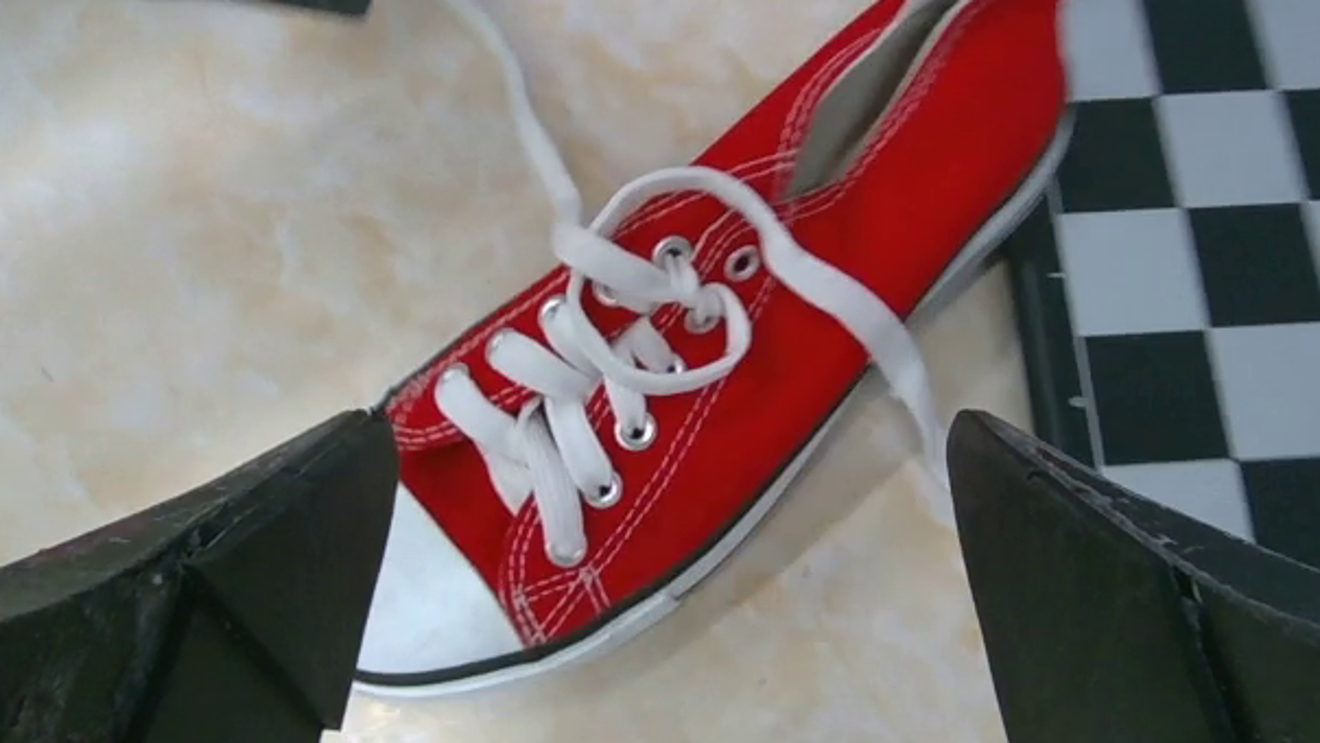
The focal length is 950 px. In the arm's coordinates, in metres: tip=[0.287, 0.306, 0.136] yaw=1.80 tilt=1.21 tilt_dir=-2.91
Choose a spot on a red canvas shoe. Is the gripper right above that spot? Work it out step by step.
Red canvas shoe: at (608, 425)
Where the gripper would land: (670, 501)
Offset right in the picture ≈ -0.015 m
Offset up in the picture ≈ 0.017 m
Picture right, in the arm's axes = (cos(yaw), sin(yaw)) = (cos(1.80), sin(1.80)) = (-0.227, 0.974)
Picture up, in the arm's axes = (-sin(yaw), cos(yaw)) = (-0.974, -0.227)
Move = offset right × picture right + offset up × picture up = -0.015 × (-0.227, 0.974) + 0.017 × (-0.974, -0.227) = (-0.013, -0.018) m
New position = tip + move = (0.287, 0.306) + (-0.013, -0.018) = (0.274, 0.288) m
Length of the move = √((-0.013)² + (-0.018)²) = 0.022 m
Lined up (within 0.02 m)? 0.022 ≥ 0.02, so no
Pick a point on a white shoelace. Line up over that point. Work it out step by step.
White shoelace: at (543, 451)
Where the gripper would land: (670, 501)
Offset right in the picture ≈ -0.030 m
Offset up in the picture ≈ 0.010 m
Picture right, in the arm's axes = (cos(yaw), sin(yaw)) = (cos(1.80), sin(1.80)) = (-0.227, 0.974)
Picture up, in the arm's axes = (-sin(yaw), cos(yaw)) = (-0.974, -0.227)
Move = offset right × picture right + offset up × picture up = -0.030 × (-0.227, 0.974) + 0.010 × (-0.974, -0.227) = (-0.003, -0.031) m
New position = tip + move = (0.287, 0.306) + (-0.003, -0.031) = (0.284, 0.275) m
Length of the move = √((-0.003)² + (-0.031)²) = 0.031 m
Lined up already (within 0.02 m)? 0.031 ≥ 0.02, so no
